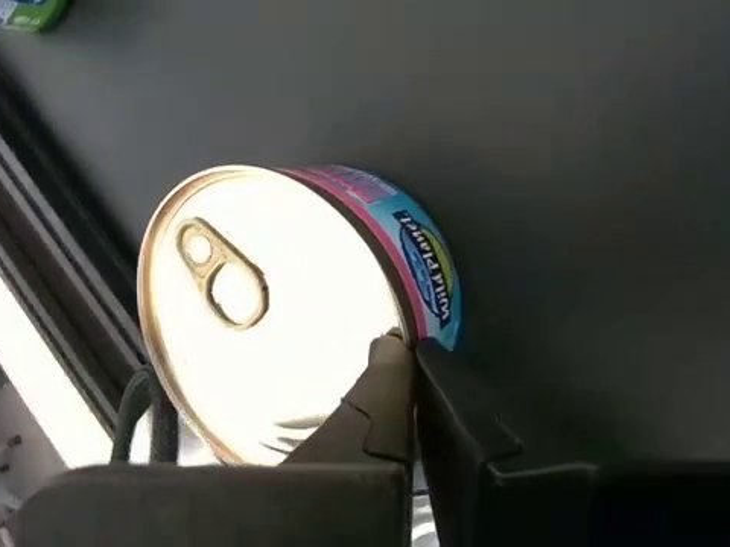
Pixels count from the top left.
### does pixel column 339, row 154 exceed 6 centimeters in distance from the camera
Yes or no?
Yes

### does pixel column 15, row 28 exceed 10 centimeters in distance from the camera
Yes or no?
Yes

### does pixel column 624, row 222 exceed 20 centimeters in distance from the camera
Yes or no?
No

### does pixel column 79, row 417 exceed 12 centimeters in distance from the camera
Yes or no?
Yes

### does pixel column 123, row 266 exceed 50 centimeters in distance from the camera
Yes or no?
No

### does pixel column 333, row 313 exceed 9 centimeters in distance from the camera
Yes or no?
Yes

